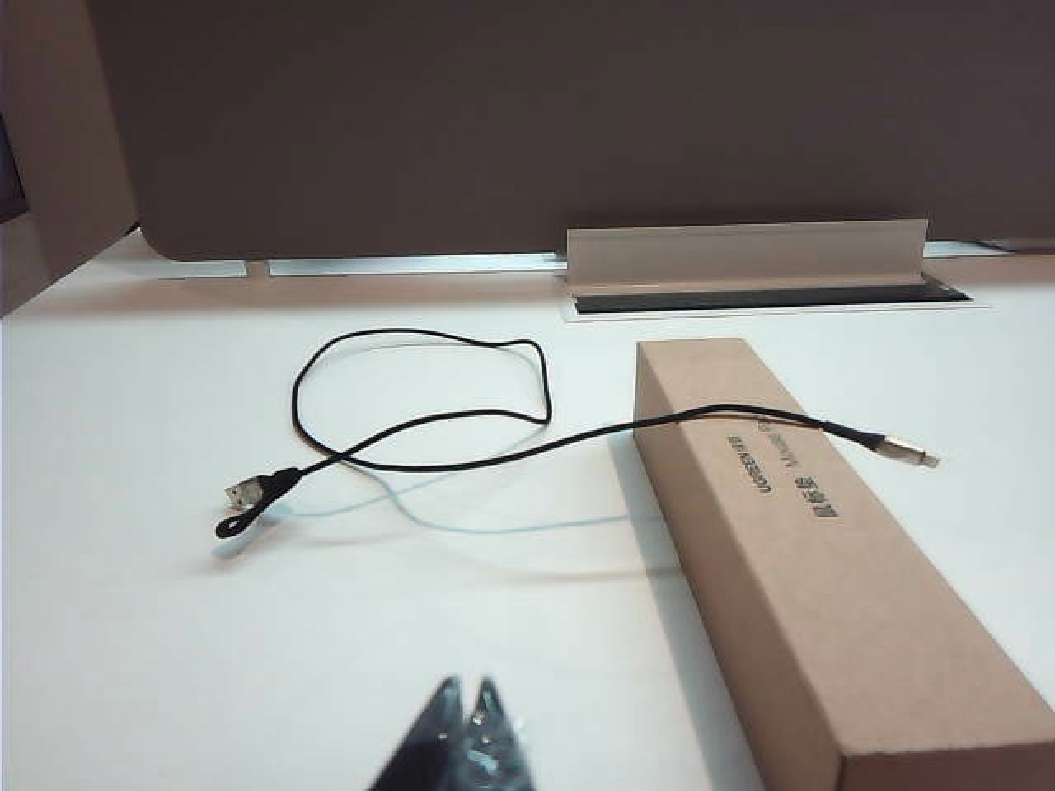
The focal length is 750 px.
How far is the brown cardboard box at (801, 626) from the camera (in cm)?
28.6
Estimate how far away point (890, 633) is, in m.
0.237
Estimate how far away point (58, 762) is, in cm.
27.2
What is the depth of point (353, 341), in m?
0.625
